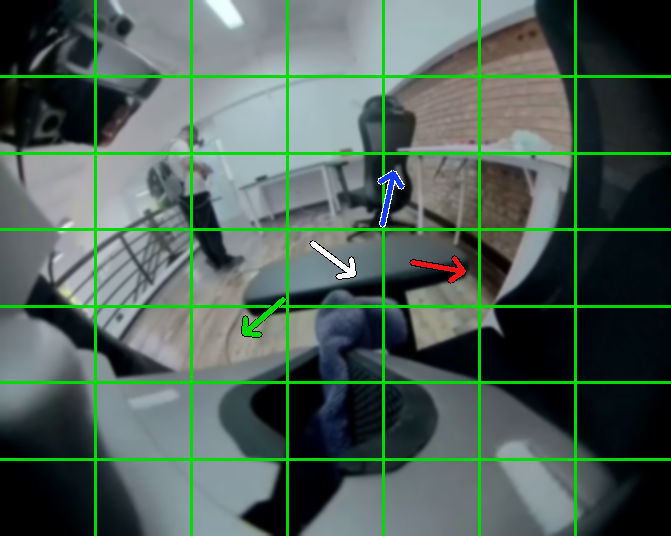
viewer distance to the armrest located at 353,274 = 15.7 cm
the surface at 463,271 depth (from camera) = 14.8 cm
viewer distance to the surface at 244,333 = 93.7 cm
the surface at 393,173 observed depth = 101.6 cm
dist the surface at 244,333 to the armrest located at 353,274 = 106.0 cm
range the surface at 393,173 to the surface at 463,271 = 111.5 cm
